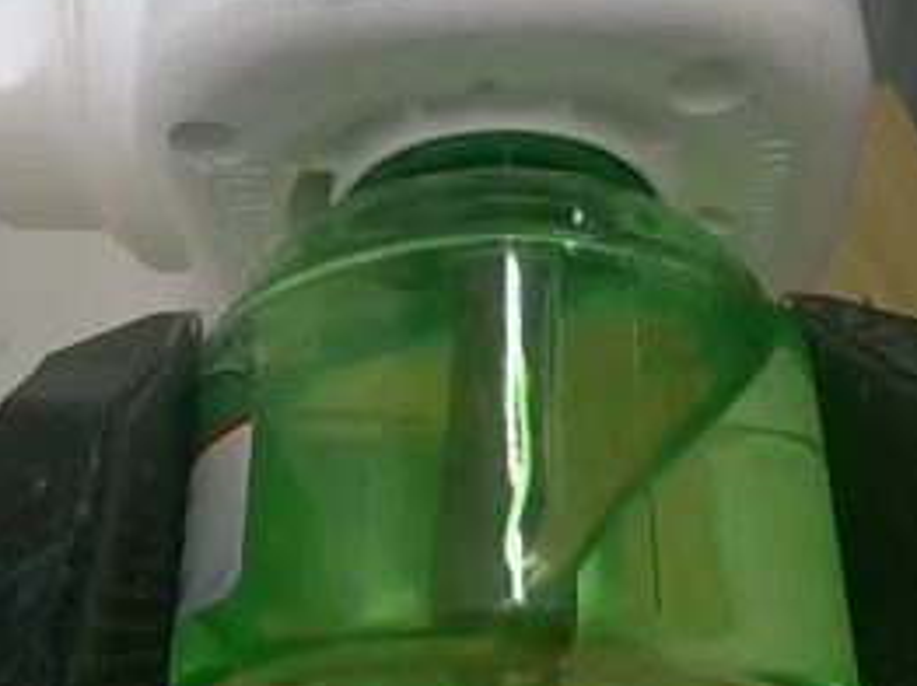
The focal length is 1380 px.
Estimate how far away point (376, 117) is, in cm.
9.0
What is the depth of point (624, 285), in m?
0.076
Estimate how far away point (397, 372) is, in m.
0.075
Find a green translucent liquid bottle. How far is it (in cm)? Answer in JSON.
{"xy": [516, 565], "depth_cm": 6.8}
